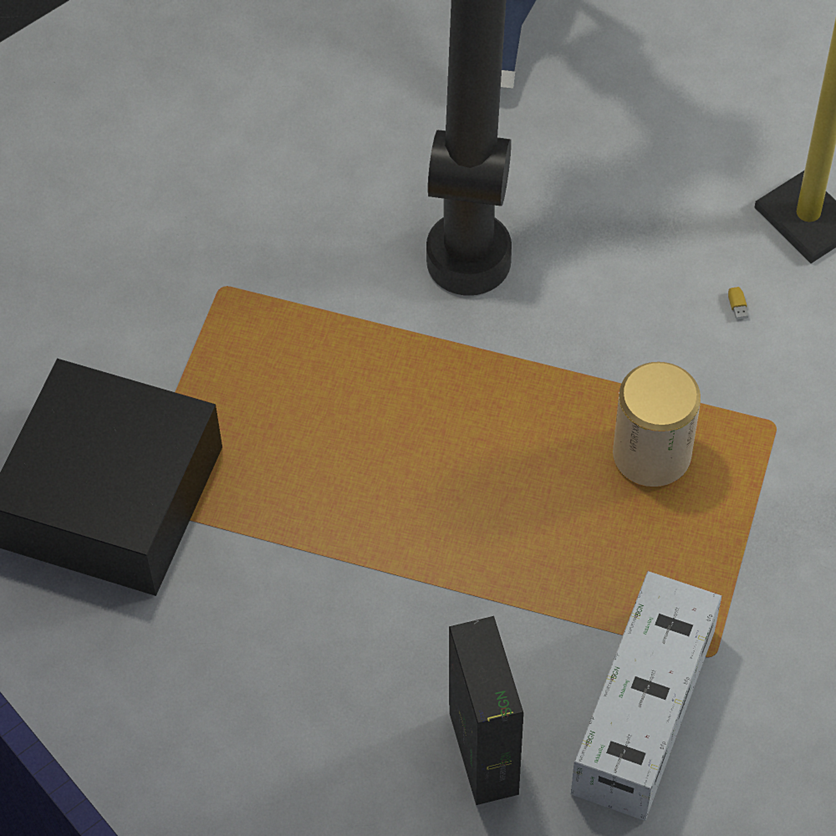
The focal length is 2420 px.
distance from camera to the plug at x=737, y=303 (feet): 7.8
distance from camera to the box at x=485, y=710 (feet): 6.4
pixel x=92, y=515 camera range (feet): 7.1
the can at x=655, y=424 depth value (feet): 7.1
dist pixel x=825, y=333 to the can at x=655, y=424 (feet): 0.9
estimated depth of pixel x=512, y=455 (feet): 7.5
